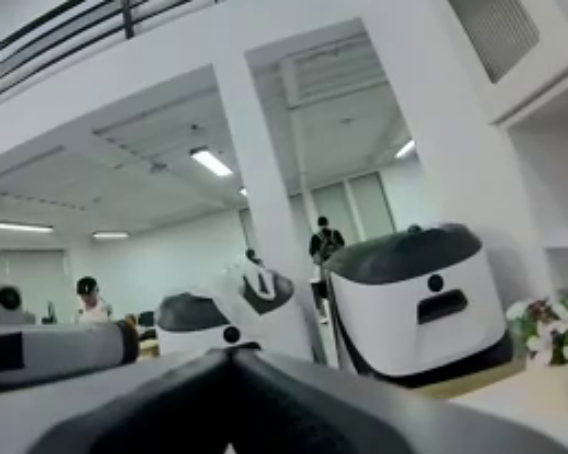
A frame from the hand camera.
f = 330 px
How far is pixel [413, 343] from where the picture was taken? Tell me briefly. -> 39.0in, roughly.
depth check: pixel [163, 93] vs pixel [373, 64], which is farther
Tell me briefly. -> pixel [373, 64]
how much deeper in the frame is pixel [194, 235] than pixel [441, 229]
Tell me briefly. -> About 162.8in further away.
